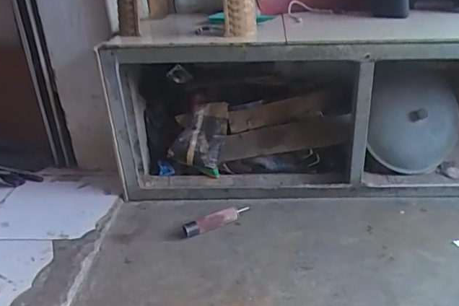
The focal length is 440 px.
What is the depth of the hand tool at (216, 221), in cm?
104.3
